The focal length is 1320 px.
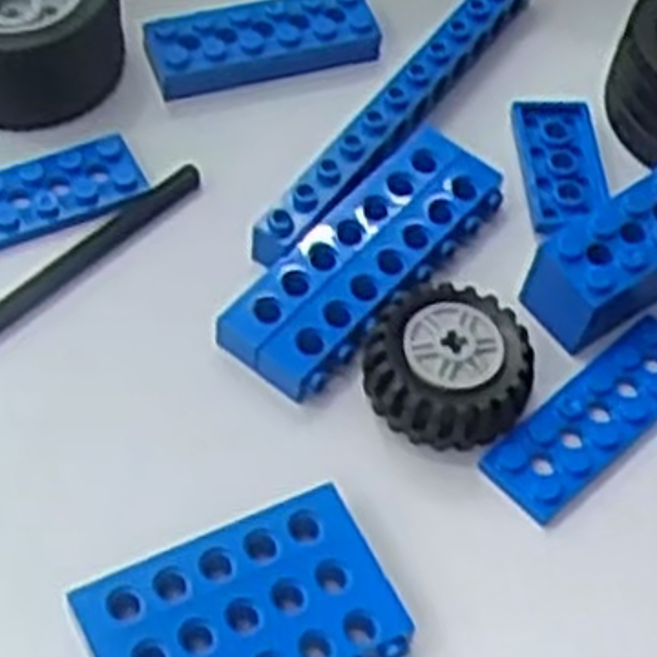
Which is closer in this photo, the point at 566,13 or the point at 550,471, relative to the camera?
the point at 550,471

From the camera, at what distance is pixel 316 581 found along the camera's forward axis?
213 millimetres

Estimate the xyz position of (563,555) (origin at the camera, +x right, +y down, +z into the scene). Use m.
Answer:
(0.040, 0.039, 0.227)

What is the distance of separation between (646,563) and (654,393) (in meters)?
0.03

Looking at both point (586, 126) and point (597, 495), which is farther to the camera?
point (586, 126)

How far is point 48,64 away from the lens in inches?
10.27

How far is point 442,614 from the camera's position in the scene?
21.8 centimetres

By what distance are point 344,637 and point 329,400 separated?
0.160 feet

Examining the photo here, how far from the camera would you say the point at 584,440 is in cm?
23.8

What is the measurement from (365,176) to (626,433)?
72 millimetres

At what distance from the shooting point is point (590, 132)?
28.0 cm

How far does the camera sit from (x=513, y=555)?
0.23 meters

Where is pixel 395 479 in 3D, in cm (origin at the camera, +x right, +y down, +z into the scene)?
(1.2, 2.7, 23.3)

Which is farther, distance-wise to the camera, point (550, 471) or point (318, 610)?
point (550, 471)

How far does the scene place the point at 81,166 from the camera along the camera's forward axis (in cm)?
26.4

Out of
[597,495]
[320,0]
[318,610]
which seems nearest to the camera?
[318,610]

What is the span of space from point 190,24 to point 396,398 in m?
0.10

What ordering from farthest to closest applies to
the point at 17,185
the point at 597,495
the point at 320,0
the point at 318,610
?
the point at 320,0
the point at 17,185
the point at 597,495
the point at 318,610

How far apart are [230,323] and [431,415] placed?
0.133 ft

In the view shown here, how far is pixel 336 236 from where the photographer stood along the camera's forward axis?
25.2 centimetres

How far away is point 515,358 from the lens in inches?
9.19

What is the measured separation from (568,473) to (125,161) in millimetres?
106

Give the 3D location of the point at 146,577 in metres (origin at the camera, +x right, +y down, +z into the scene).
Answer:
(-0.029, 0.040, 0.211)
